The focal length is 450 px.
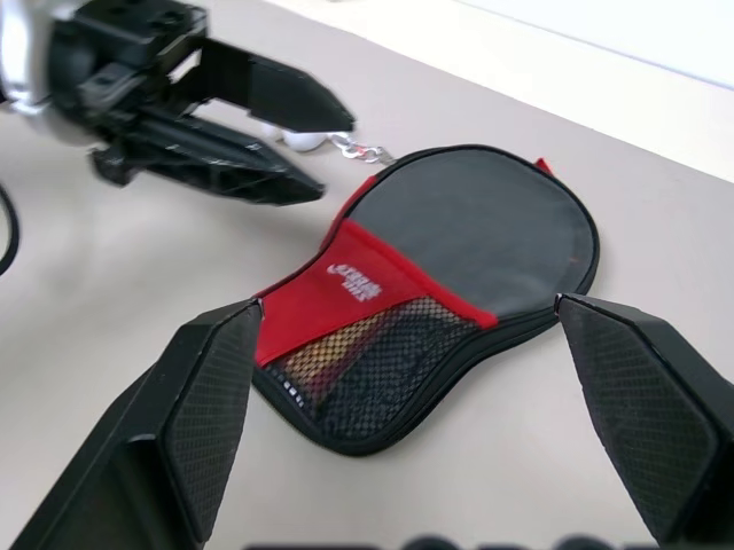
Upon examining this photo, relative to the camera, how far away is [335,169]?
0.378m

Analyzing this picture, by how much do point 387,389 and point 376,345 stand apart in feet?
0.090

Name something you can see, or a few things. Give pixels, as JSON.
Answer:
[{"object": "chain", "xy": [302, 139]}]

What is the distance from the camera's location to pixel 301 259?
31.9 cm

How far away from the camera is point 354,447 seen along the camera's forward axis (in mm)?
239

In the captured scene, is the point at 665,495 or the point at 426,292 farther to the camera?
the point at 426,292

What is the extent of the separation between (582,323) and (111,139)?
7.47 inches

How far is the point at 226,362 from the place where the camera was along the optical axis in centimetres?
8.0

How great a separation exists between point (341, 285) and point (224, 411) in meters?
0.214

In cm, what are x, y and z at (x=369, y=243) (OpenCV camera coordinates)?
(0.6, -2.1, 31.1)

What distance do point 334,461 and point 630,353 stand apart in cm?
19.2

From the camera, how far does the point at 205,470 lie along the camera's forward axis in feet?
0.233

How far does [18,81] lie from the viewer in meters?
0.174

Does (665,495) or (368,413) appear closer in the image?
(665,495)

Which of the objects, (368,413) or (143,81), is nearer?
(143,81)

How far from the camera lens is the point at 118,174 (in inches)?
7.63

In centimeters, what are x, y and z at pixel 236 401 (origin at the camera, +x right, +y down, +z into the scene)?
(-2.4, 2.4, 8.7)

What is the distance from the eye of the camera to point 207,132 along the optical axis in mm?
164
